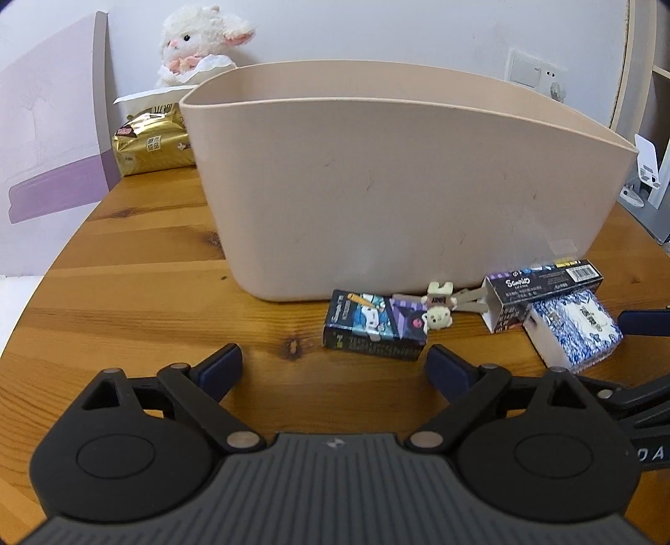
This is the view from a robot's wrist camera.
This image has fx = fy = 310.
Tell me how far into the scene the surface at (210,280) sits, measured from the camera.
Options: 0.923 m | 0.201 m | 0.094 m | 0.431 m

0.201 m

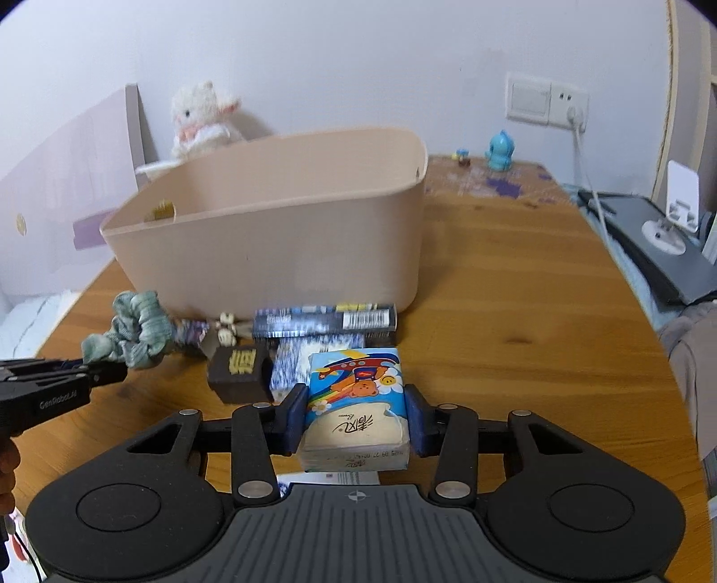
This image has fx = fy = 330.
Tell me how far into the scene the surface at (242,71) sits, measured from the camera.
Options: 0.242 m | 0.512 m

0.512 m

